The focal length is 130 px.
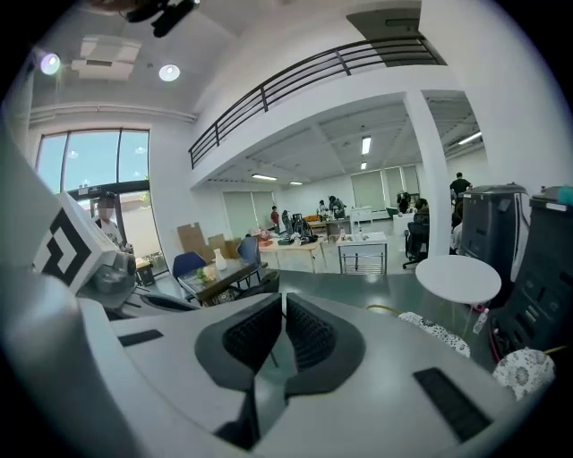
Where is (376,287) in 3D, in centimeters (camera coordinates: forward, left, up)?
(141.7, -112.1, -74.9)

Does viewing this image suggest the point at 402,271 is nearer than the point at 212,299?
No

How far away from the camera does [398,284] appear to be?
4.357 feet

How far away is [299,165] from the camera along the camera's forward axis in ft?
14.711

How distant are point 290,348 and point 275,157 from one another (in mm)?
4002

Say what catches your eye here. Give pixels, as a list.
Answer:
- table [458, 278]

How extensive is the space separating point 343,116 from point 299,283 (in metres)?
2.972

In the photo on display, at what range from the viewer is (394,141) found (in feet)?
9.613

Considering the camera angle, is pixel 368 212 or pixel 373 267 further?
pixel 368 212

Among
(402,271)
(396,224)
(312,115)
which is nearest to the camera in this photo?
(312,115)

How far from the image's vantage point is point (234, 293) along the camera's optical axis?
140.4 centimetres

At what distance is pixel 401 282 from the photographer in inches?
52.66

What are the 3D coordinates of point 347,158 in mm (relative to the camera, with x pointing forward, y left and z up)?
(4433, -2277, 2539)

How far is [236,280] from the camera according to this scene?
43.40 inches

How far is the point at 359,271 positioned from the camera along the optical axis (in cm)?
197.4

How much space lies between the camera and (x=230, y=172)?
390.2 centimetres

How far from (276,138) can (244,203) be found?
379.3cm

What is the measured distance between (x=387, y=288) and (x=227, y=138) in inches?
161.14
